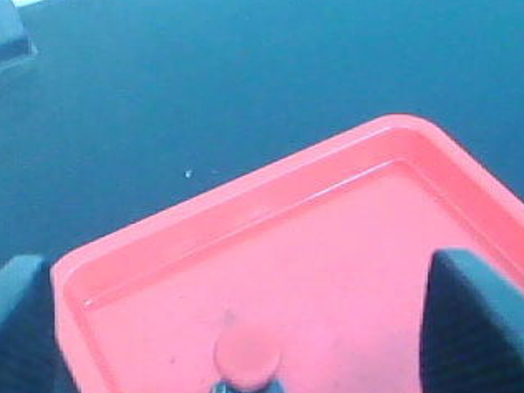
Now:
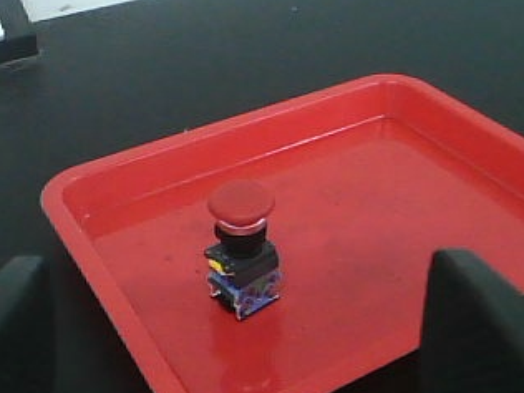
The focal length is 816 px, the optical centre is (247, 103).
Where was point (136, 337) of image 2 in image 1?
out of view
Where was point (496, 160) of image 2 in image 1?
[509, 236]
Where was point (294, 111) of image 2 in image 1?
[301, 169]
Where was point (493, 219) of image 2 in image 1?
hidden
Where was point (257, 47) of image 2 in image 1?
[263, 48]
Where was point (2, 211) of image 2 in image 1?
hidden
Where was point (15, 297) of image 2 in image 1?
on the gripper
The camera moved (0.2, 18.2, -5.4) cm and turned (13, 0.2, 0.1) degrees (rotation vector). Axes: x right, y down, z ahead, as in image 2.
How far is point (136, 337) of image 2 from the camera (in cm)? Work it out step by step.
In image 1: out of view, so can't triangulate
Depth by eye ≈ 43.1 cm
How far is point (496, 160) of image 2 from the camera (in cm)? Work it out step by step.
In image 1: (509, 236)
Lens distortion: small
Corrected for the turn = (509, 236) rotated by (-13, -0.2, -0.1) degrees = (524, 436)
Parallax in y = 436 - 160 = 276 px
Pixels from centre = 436 - 103 = 333 px
Depth = (focal length × move down - pixels from centre × move ahead) / parallax = (816 × 18.2 - 333 × (-5.4)) / 276 = (14851.2 - (-1798.2)) / 276 = 16649.4 / 276 = 60.3 cm
